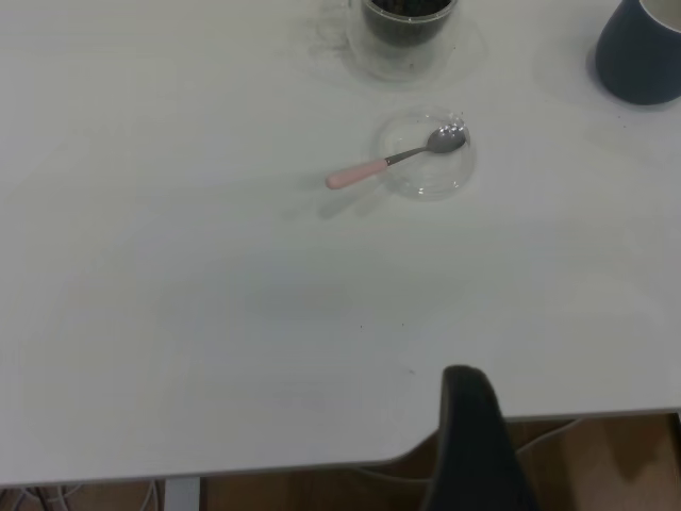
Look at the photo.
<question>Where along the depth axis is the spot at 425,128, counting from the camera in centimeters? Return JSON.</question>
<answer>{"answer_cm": 56.6}</answer>
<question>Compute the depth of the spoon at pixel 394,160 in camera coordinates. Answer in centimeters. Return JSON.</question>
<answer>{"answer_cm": 54.9}</answer>
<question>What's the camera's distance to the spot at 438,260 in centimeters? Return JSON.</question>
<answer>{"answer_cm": 51.2}</answer>
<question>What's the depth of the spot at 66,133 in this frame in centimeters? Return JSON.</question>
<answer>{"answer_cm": 54.5}</answer>
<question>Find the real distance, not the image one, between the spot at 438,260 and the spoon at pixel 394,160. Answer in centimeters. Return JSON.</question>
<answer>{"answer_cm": 9.8}</answer>
